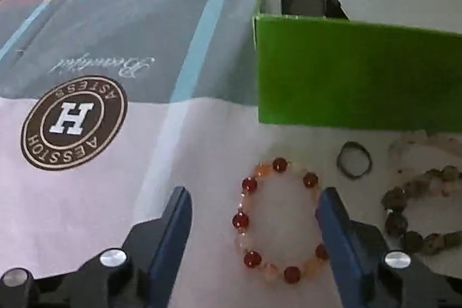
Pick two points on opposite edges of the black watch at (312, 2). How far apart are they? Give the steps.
True size ≈ 4.5 cm
Edge pixels: (280, 0), (340, 4)
Size in pixels = √((340 − 280)² + (4 − 0)²) = 60 px
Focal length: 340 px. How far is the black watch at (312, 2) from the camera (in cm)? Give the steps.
Distance = focal length × true size / size in pixels = 340 × 4.5 / 60 = 25.5 cm
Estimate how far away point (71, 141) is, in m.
0.193
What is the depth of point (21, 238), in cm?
14.7
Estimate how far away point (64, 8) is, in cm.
30.9
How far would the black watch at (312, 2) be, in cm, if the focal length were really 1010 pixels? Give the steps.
Distance = focal length × true size / size in pixels = 1010 × 4.5 / 60 = 75.8 cm
